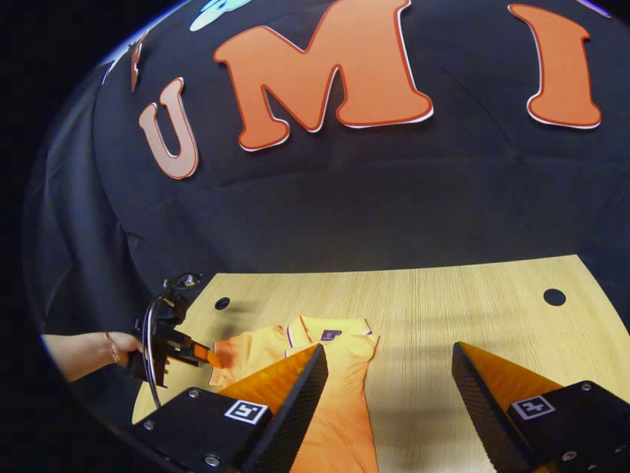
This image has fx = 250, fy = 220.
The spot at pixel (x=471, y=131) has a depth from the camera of 29.3 cm.
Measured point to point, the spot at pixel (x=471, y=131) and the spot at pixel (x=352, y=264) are 43.6 cm apart.
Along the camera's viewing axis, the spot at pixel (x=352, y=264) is 60.5 cm out.
